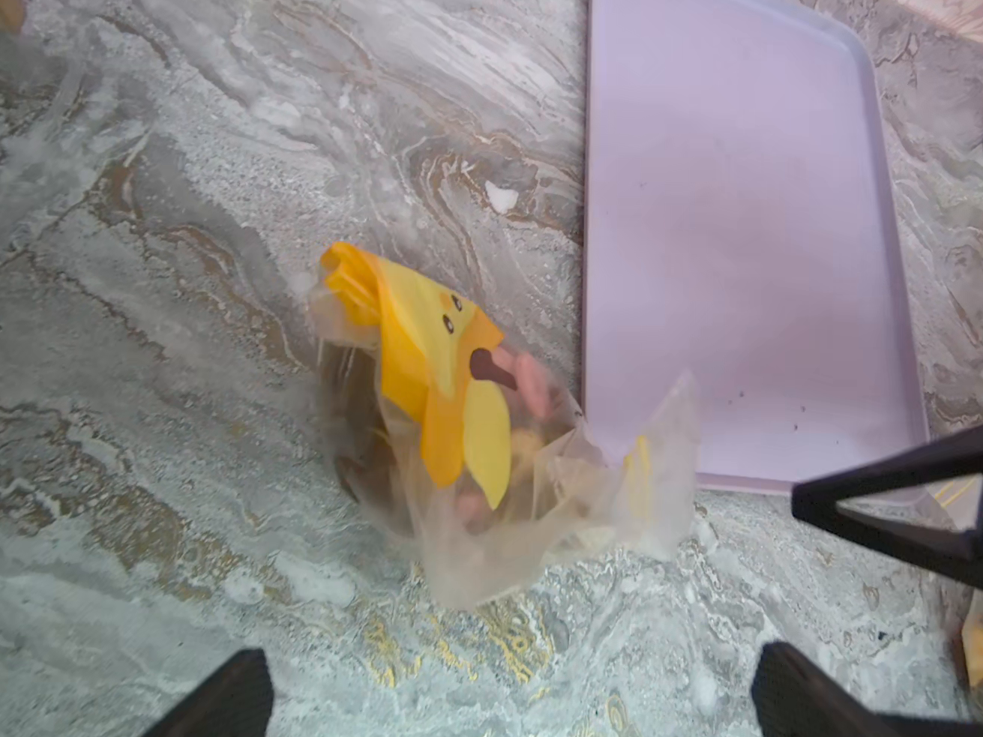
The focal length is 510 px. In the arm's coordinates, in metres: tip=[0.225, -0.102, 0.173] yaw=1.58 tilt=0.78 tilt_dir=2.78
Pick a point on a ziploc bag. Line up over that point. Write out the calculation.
Ziploc bag: pixel (469, 461)
Spot straight below the gripper: (402, 579)
Error right in the picture ≈ 0.010 m
Error up in the picture ≈ 0.045 m
Picture right, in the arm's axes = (cos(yaw), sin(yaw)) = (cos(1.58), sin(1.58)) = (-0.009, 1.000)
Picture up, in the arm's axes = (-sin(yaw), cos(yaw)) = (-1.000, -0.009)
Move = error right × picture right + error up × picture up = 0.010 × (-0.009, 1.000) + 0.045 × (-1.000, -0.009) = (-0.045, 0.010) m
New position = tip + move = (0.225, -0.102) + (-0.045, 0.010) = (0.180, -0.092) m
Length of the move = √((-0.045)² + 0.010²) = 0.046 m
Already lined up (within 0.02 m)? 0.046 ≥ 0.02, so no
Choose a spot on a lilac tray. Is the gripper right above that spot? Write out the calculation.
Lilac tray: pixel (743, 249)
Spot straight below the gripper: (402, 579)
Error right in the picture ≈ 0.226 m
Error up in the picture ≈ 0.199 m
Picture right, in the arm's axes = (cos(yaw), sin(yaw)) = (cos(1.58), sin(1.58)) = (-0.009, 1.000)
Picture up, in the arm's axes = (-sin(yaw), cos(yaw)) = (-1.000, -0.009)
Move = error right × picture right + error up × picture up = 0.226 × (-0.009, 1.000) + 0.199 × (-1.000, -0.009) = (-0.201, 0.224) m
New position = tip + move = (0.225, -0.102) + (-0.201, 0.224) = (0.024, 0.122) m
Length of the move = √((-0.201)² + 0.224²) = 0.301 m
Lined up (within 0.02 m)? 0.301 ≥ 0.02, so no
